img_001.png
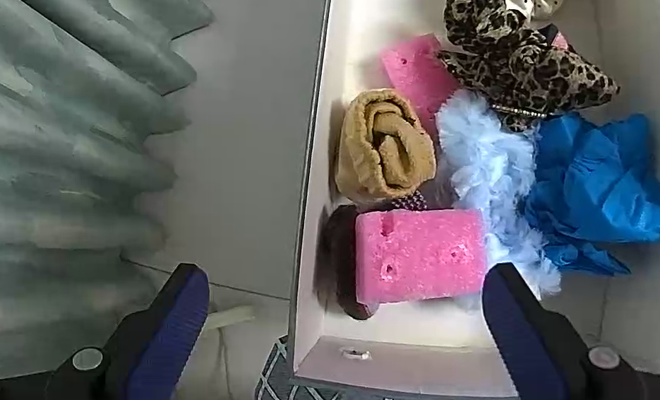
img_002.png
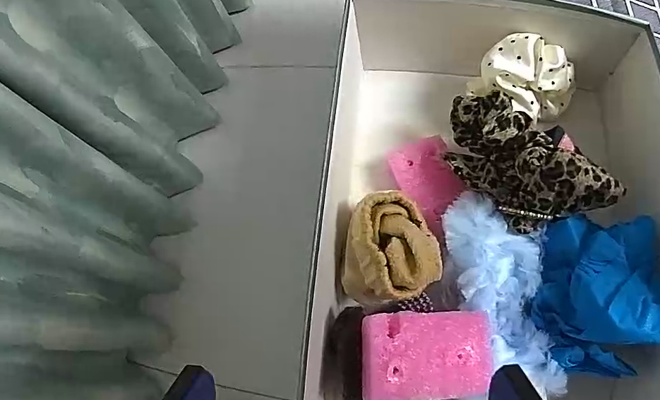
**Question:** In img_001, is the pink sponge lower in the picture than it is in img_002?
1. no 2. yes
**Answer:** 1

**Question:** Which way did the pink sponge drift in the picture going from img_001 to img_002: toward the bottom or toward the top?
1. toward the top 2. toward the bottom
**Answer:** 2

